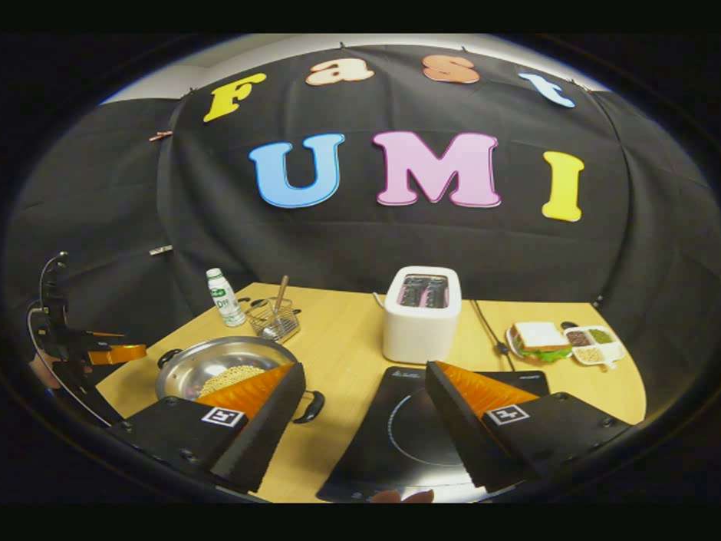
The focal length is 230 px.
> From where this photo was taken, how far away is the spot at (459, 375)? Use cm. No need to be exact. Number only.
11
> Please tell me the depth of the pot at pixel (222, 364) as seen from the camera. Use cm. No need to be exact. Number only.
32
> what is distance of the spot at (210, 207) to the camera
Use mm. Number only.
713
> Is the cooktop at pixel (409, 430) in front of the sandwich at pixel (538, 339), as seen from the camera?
yes
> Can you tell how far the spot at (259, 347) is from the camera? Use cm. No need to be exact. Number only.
35
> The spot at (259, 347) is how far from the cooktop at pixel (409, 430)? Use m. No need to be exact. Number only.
0.28
